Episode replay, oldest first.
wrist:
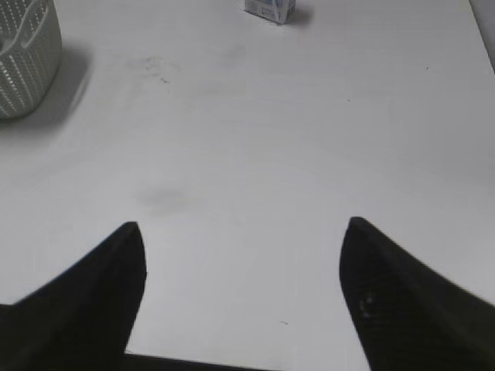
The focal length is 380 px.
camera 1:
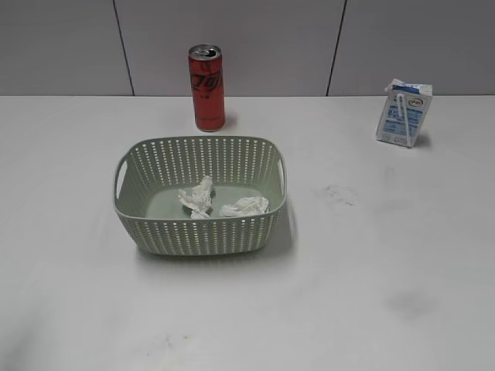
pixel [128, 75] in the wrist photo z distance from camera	17.7 inches
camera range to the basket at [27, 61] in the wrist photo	14.4 inches
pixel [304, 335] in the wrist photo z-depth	11.9 inches
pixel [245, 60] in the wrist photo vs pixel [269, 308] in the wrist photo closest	Pixel [269, 308] in the wrist photo
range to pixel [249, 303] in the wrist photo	12.4 inches
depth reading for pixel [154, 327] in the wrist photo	11.9 inches
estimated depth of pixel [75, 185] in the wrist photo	14.5 inches
